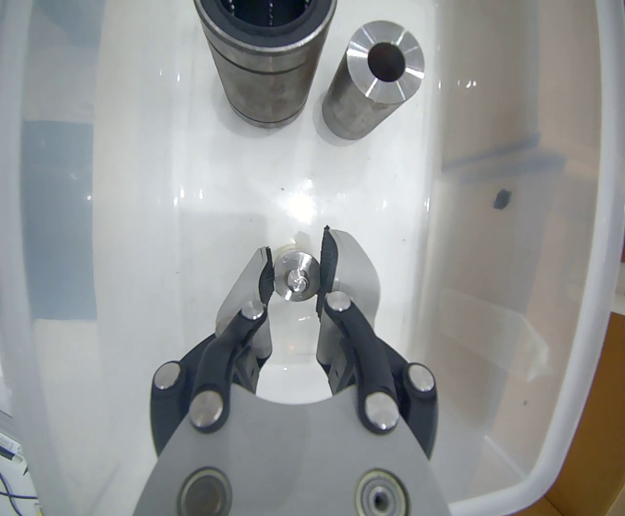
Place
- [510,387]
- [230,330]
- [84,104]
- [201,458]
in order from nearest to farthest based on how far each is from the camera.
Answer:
[201,458] → [230,330] → [510,387] → [84,104]

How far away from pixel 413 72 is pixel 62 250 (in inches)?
8.75

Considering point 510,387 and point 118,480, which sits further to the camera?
point 118,480

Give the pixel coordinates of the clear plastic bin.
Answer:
(562, 342)

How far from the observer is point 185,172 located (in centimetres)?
14.4

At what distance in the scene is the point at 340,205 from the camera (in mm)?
161

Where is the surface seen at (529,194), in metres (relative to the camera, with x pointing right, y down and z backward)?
(0.104, -0.025, -0.101)

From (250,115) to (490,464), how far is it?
0.23 m

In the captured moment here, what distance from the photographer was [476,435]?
11.9cm

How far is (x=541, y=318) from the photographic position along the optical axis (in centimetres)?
9.4

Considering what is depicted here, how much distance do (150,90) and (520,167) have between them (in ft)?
0.68

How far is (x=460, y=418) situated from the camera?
0.436 feet

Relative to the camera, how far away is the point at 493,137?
0.12m

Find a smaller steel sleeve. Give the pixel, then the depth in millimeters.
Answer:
(372, 81), 103 millimeters

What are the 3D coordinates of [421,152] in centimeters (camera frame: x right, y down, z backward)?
(8.3, -6.8, -16.3)

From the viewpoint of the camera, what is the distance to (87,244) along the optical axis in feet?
0.46

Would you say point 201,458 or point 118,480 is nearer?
point 201,458

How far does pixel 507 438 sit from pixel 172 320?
0.657 ft

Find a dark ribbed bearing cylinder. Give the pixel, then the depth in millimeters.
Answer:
[265,63], 84 millimeters

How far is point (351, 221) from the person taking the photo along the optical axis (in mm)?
163
